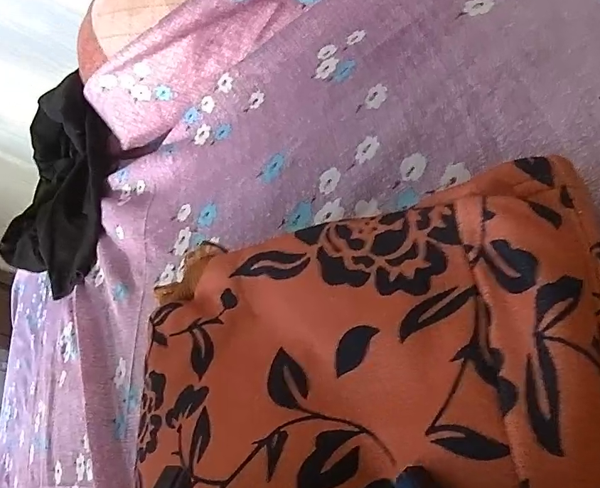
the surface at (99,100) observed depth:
521 millimetres.
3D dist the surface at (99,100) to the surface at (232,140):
272 millimetres.
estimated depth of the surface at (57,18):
652 millimetres.
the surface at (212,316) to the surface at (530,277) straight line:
154 millimetres.
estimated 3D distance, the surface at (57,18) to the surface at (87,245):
494 millimetres.
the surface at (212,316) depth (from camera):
216 millimetres.
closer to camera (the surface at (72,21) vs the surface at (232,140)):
The surface at (232,140).
